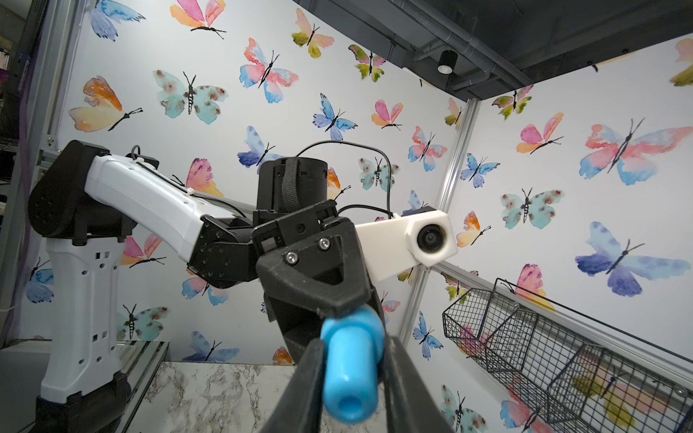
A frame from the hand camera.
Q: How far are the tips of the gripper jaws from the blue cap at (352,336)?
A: 20 mm
